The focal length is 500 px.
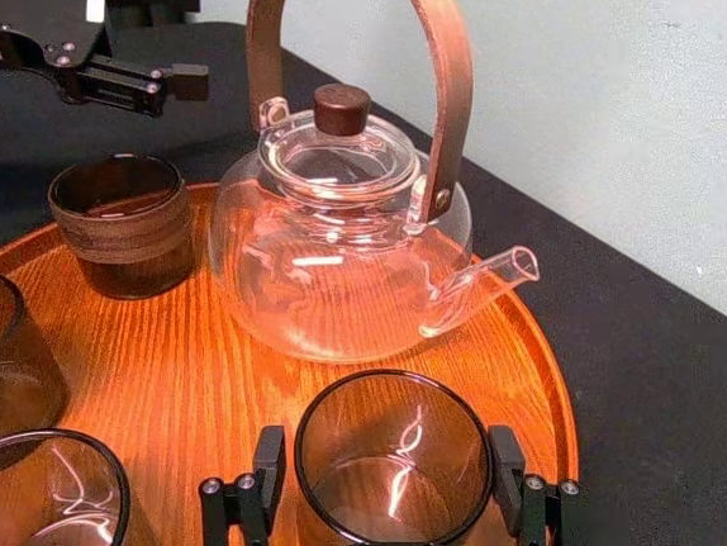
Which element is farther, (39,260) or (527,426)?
(39,260)

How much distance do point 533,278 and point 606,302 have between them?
0.510 ft

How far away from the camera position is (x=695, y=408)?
26.4cm

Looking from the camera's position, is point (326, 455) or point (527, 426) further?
point (527, 426)

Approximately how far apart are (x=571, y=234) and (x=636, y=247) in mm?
46

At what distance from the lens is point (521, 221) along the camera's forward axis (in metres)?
0.40

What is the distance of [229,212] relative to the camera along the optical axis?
0.26 m

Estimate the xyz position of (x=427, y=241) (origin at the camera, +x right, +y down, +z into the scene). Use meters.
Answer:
(0.030, -0.015, 0.233)

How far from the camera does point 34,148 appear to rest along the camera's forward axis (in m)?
0.43

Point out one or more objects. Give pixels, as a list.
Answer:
- glass [391, 466]

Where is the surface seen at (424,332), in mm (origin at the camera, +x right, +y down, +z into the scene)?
(31, 30, 248)

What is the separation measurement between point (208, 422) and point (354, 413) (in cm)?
8.3

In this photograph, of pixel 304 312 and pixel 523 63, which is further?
pixel 523 63

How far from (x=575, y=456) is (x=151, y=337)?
0.731 feet

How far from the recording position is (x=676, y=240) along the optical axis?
341 mm

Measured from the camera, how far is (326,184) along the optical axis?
0.23 metres

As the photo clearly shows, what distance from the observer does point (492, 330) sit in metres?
0.29

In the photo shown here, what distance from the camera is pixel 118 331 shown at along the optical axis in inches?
10.80
